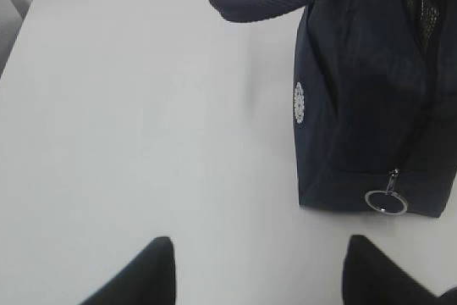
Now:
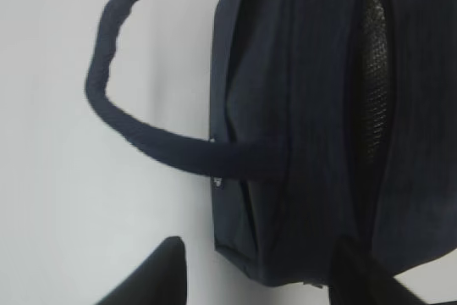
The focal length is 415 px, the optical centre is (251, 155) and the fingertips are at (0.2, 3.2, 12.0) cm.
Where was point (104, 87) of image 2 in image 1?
out of view
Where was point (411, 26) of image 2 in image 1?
out of view
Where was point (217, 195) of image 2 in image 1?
[299, 139]
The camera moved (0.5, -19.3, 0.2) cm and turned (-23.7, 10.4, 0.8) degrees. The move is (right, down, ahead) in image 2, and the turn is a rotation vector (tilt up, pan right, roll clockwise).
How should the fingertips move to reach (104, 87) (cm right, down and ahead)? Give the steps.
In image 1: out of view, so can't triangulate
Depth ≈ 20.9 cm
Right of the camera = (x − centre x) × depth ÷ focal length = (104 − 251) × 20.9 ÷ 415 = -7.4 cm
Down from the camera = (y − centre y) × depth ÷ focal length = (87 − 155) × 20.9 ÷ 415 = -3.4 cm
Offset = (right, down, depth) − fingertips = (-7.4, -3.4, 20.9) − (0.2, 3.2, 12.0) = (-7.6, -6.6, 8.9) cm
Between the fingers? no
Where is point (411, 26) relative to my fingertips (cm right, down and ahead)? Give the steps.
In image 1: out of view, so can't triangulate
Depth ≈ 18.7 cm
Right of the camera ≈ 7.1 cm
Down from the camera ≈ -5.7 cm
Offset = (right, down, depth) − fingertips = (7.1, -5.7, 18.7) − (0.2, 3.2, 12.0) = (6.9, -8.9, 6.7) cm
Between the fingers? no
